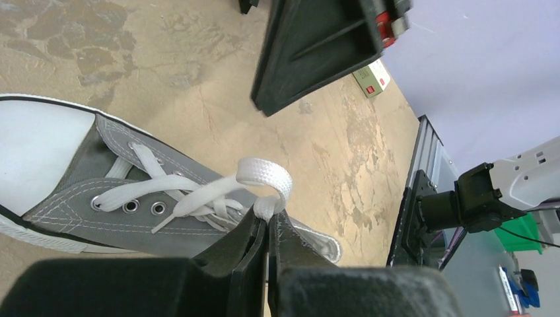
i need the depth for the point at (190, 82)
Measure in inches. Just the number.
11
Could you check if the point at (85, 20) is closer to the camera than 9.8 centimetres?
no
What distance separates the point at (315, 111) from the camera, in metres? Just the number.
0.41
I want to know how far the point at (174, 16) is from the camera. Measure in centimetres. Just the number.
29
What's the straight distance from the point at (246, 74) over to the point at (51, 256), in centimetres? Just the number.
25
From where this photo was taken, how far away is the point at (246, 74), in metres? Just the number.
0.34
